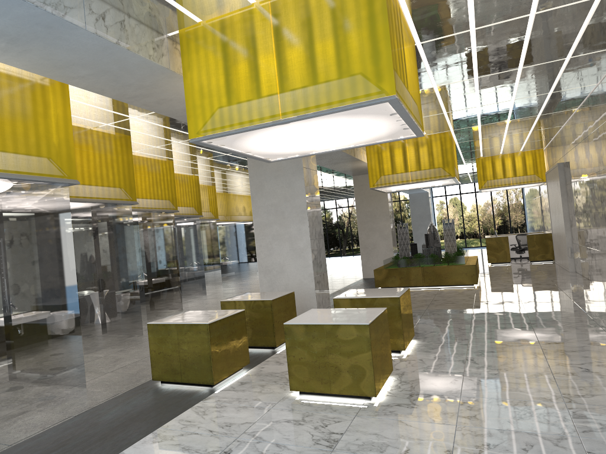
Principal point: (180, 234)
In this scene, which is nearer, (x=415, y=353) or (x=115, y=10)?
(x=115, y=10)

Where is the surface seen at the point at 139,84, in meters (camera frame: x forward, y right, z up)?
(8.78, -0.69, 2.61)

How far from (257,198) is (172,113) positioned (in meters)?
4.68

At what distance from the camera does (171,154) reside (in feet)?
60.9

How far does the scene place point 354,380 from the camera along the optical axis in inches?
290

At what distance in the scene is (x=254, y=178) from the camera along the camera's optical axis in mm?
14573

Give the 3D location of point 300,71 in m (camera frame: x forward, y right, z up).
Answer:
(7.05, 1.68, 2.27)

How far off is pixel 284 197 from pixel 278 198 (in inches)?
7.6

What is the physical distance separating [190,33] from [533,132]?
19.3 m

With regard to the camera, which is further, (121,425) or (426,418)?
(121,425)

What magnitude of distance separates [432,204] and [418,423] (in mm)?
46118

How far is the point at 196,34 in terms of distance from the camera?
7.88 metres

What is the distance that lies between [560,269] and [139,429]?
75.1 ft

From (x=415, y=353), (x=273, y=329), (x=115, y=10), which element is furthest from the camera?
(x=273, y=329)

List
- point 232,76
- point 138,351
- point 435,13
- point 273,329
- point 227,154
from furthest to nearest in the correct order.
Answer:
point 227,154 → point 138,351 → point 273,329 → point 435,13 → point 232,76

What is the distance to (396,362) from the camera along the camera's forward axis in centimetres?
933

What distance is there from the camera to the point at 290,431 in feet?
21.2

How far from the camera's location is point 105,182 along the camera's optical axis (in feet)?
45.3

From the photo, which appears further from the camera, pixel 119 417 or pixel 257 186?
pixel 257 186

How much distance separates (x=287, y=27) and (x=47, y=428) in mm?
6759

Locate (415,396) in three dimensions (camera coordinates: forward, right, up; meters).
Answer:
(7.39, 3.44, -2.37)

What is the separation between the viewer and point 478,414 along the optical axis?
6.51 m

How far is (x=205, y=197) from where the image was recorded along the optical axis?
28.7 metres
